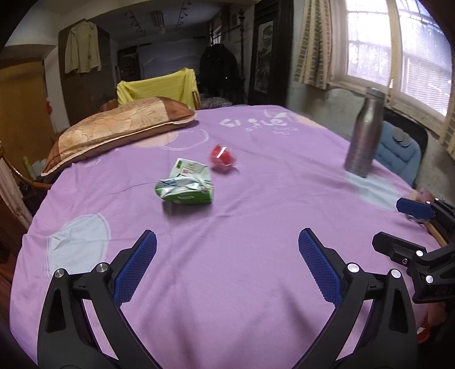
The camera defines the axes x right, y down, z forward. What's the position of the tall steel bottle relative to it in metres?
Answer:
0.296, -0.108, 0.289
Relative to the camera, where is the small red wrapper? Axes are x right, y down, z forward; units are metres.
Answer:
-0.010, -0.045, 0.333
